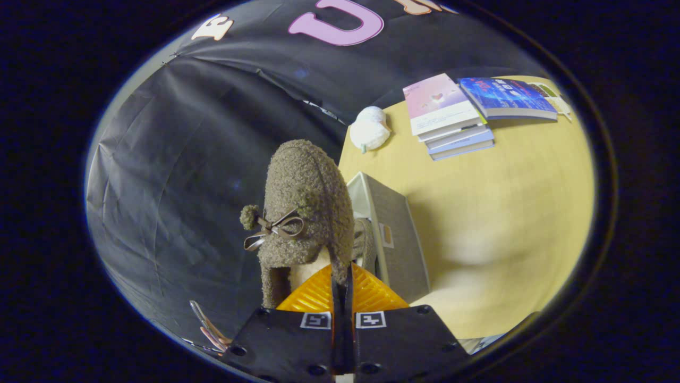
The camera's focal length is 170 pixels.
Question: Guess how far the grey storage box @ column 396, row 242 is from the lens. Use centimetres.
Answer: 25.0 cm

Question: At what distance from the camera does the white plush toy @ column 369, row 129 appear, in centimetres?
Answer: 49.5 cm

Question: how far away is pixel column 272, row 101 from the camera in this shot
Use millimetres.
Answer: 619 mm

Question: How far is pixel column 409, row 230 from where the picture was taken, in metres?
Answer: 0.325 m

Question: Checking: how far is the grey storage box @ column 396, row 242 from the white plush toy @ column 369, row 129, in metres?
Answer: 0.403 m

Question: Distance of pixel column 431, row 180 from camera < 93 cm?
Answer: yes

